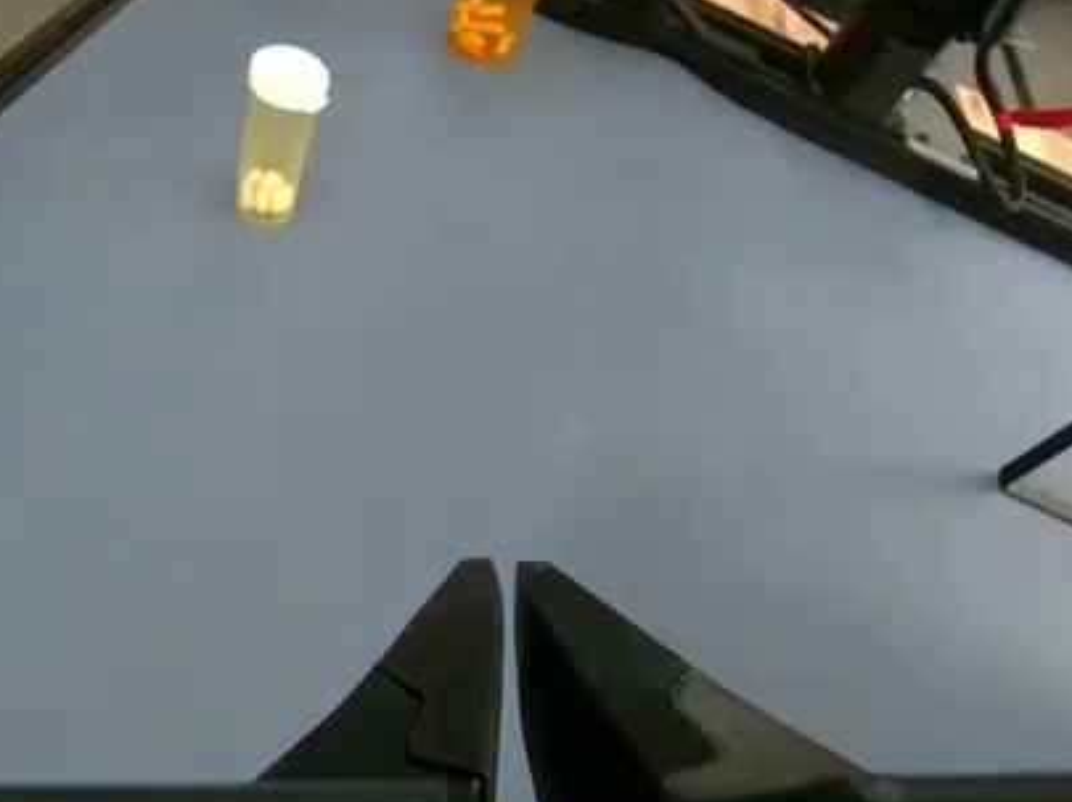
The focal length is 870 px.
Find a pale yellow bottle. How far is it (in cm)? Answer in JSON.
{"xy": [284, 70], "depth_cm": 29.0}
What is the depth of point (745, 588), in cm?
30.2
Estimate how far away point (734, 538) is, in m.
0.314
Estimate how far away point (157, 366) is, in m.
0.280
